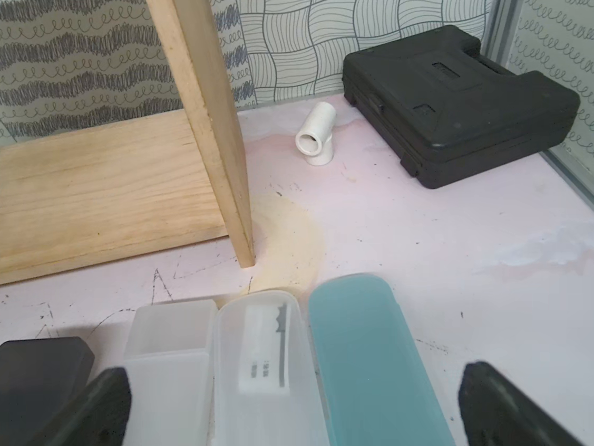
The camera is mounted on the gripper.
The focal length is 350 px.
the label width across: 3.7 cm.
